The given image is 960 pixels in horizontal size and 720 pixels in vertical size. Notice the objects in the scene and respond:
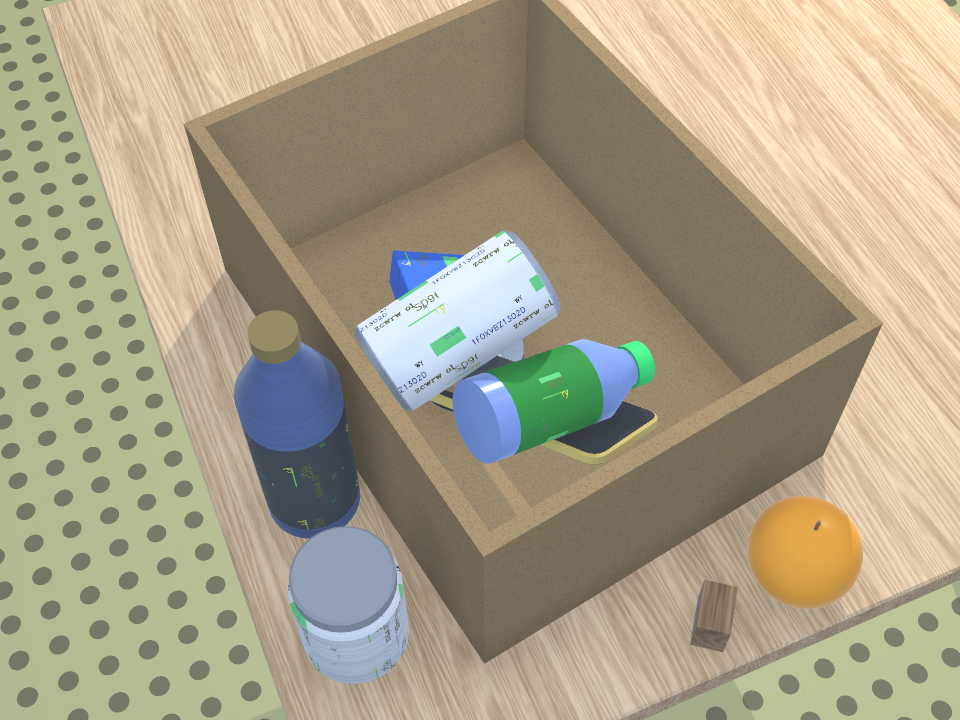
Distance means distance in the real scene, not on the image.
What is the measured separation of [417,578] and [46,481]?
1.073m

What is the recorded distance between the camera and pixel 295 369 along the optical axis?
2.473 feet

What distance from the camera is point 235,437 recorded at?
3.089ft

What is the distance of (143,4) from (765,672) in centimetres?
110.5

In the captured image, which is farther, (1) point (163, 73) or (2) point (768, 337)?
(1) point (163, 73)

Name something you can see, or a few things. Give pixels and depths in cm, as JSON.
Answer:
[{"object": "can", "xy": [458, 320], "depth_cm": 77.6}, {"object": "bottle", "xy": [296, 429], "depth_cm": 77.1}]

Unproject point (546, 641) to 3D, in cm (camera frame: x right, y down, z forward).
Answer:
(4.5, 19.2, 85.0)

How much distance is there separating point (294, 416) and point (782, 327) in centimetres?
34.9

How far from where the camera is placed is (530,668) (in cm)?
84.0

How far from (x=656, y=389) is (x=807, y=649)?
82.0 cm

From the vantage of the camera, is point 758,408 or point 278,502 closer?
point 758,408

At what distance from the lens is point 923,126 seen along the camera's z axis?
44.00 inches

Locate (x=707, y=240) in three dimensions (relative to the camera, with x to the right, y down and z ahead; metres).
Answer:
(0.166, -0.087, 0.909)

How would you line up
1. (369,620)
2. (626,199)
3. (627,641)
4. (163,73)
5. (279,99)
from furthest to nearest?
(163,73), (626,199), (279,99), (627,641), (369,620)

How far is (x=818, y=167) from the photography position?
109.1cm

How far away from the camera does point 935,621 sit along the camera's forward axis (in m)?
1.656

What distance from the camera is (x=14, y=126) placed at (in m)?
2.173

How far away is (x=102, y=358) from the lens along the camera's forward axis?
1900mm
